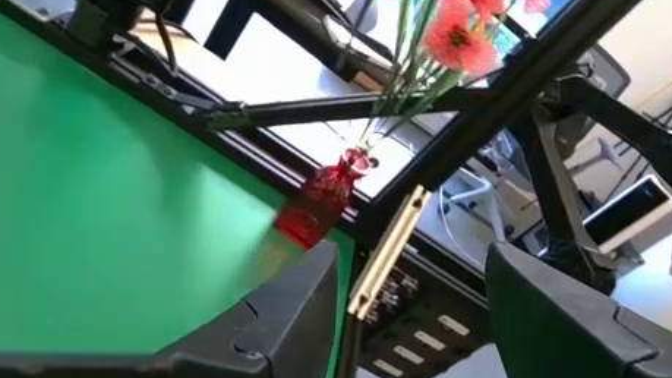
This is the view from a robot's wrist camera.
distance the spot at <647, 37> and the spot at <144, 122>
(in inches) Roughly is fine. 128 in
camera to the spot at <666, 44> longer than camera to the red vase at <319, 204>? yes
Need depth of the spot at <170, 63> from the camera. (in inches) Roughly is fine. 21 in
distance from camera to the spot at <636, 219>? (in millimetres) 2012 mm
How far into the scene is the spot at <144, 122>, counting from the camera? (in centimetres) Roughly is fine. 49 cm
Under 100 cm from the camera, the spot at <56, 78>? yes
